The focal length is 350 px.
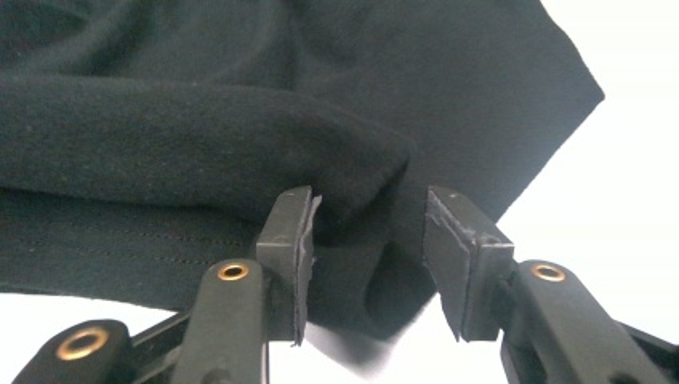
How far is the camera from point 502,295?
0.228ft

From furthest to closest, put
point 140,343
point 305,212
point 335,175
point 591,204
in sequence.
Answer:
1. point 591,204
2. point 335,175
3. point 305,212
4. point 140,343

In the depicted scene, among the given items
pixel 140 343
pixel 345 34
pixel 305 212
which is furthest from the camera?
pixel 345 34

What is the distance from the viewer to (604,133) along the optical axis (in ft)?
0.54

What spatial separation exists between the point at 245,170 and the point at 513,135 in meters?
0.12

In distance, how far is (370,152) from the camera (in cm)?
11.1

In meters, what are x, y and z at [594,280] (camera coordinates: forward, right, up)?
(0.124, 0.092, -0.032)

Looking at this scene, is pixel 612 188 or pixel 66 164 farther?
pixel 612 188

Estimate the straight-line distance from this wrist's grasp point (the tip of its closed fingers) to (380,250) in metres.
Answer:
0.01

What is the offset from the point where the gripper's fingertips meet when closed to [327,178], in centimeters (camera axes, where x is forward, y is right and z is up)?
(-0.7, -1.2, 1.3)

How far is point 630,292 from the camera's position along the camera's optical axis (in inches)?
4.84

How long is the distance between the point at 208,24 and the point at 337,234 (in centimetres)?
13.2

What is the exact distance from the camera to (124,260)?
10.0 centimetres

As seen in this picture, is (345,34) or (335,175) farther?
(345,34)

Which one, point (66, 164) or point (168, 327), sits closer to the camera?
point (168, 327)

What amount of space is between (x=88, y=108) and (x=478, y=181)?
133 millimetres

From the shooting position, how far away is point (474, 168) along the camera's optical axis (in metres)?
0.14

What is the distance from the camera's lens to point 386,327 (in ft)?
0.31

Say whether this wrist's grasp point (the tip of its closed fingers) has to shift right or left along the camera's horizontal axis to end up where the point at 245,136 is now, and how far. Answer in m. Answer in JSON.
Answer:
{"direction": "left", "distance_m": 0.035}

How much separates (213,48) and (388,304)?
14.1cm

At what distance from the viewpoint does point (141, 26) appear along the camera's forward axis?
166mm

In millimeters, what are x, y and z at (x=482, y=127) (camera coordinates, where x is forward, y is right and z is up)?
(156, 65, 30)

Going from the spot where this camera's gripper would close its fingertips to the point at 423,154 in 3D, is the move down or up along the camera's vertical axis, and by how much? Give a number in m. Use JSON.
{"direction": "up", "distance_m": 0.024}

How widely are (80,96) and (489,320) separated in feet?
0.40

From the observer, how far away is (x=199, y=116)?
0.323 feet

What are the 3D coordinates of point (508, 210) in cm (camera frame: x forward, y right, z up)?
(12.7, 6.3, -0.6)
